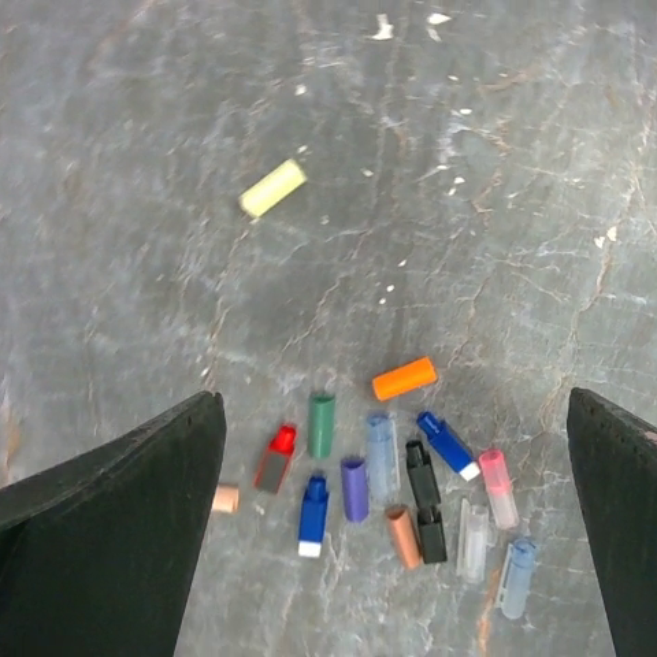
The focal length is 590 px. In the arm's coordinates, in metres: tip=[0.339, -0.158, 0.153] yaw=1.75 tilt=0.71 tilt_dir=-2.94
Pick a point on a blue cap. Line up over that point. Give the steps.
Blue cap: at (445, 441)
Spot straight below the gripper: (403, 317)
Gap right in the picture ≈ 0.021 m
Gap up in the picture ≈ -0.061 m
Picture right, in the arm's axes = (cos(yaw), sin(yaw)) = (cos(1.75), sin(1.75)) = (-0.178, 0.984)
Picture up, in the arm's axes = (-sin(yaw), cos(yaw)) = (-0.984, -0.178)
Move = gap right · picture right + gap up · picture up = 0.021 · (-0.178, 0.984) + (-0.061) · (-0.984, -0.178) = (0.056, 0.032) m
Goal = tip + move = (0.339, -0.158) + (0.056, 0.032) = (0.395, -0.126) m
Distance to move = √(0.056² + 0.032²) = 0.064 m
Lined up before moving (within 0.02 m)? 0.064 ≥ 0.02, so no
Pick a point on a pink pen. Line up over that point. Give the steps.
Pink pen: at (498, 485)
Spot straight below the gripper: (403, 317)
Gap right in the picture ≈ 0.047 m
Gap up in the picture ≈ -0.086 m
Picture right, in the arm's axes = (cos(yaw), sin(yaw)) = (cos(1.75), sin(1.75)) = (-0.178, 0.984)
Picture up, in the arm's axes = (-sin(yaw), cos(yaw)) = (-0.984, -0.178)
Move = gap right · picture right + gap up · picture up = 0.047 · (-0.178, 0.984) + (-0.086) · (-0.984, -0.178) = (0.076, 0.062) m
Goal = tip + move = (0.339, -0.158) + (0.076, 0.062) = (0.415, -0.096) m
Distance to move = √(0.076² + 0.062²) = 0.098 m
Lined up before moving (within 0.02 m)? 0.098 ≥ 0.02, so no
